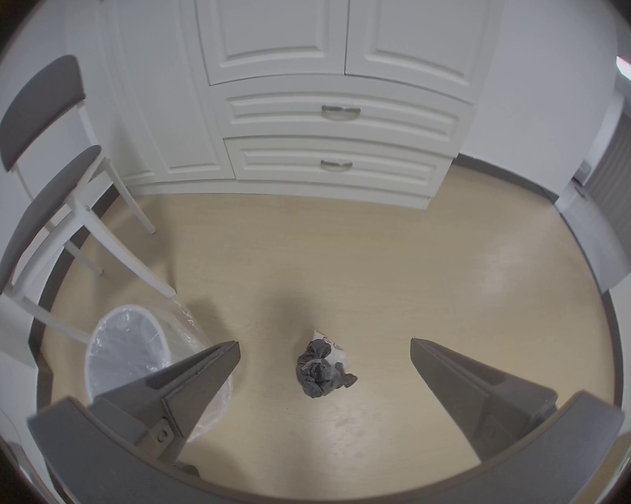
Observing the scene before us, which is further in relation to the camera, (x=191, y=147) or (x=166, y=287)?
(x=191, y=147)

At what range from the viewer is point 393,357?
41.0 cm

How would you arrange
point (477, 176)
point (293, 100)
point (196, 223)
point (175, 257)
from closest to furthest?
point (293, 100) → point (175, 257) → point (196, 223) → point (477, 176)

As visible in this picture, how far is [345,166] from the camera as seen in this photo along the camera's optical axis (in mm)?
606

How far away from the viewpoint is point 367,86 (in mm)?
380

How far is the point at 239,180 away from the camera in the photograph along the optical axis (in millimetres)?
724

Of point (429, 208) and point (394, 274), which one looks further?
point (429, 208)

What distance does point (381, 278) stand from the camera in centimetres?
53.9

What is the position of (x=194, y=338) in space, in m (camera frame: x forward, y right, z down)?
(0.277, -0.214, 0.152)

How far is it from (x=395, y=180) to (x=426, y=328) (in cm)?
50.3

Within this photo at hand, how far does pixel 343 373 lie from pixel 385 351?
15.4 cm

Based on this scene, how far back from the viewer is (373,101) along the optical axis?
0.41m

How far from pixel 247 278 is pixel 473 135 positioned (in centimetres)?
143.2

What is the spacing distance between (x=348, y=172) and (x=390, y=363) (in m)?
0.61

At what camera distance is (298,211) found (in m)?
0.71

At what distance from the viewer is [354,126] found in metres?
0.48

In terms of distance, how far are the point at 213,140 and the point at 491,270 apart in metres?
1.15

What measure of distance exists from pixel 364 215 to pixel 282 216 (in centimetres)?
31.3

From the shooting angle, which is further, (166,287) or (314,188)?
(314,188)

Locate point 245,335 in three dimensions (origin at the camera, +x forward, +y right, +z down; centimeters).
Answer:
(44.5, -18.2, 21.7)

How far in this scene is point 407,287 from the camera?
0.52 metres

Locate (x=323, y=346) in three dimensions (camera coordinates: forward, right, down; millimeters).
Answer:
(292, 13, 157)

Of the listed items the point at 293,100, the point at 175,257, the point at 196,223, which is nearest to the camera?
the point at 293,100
